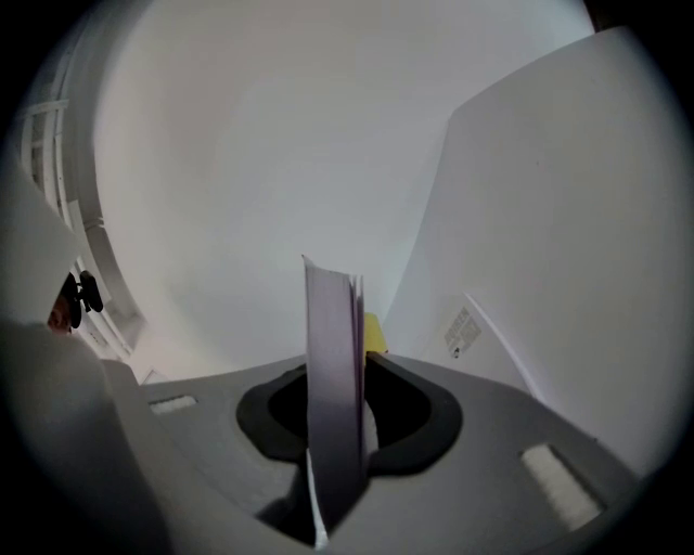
Of the surface at [259, 150] and the held book at pixel [332, 369], the shallower in depth is the held book at pixel [332, 369].
The real-world distance between the surface at [259, 150] and the held book at pixel [332, 369] is approximately 37.5 centimeters.
The real-world distance between the surface at [350, 145] and the surface at [257, 132] is approximately 18.4 centimeters.
The camera is separated from the surface at [383, 255] by 36.2 centimeters.
A straight line from the surface at [436, 242] to the surface at [470, 214] would be 8.5 centimeters long.
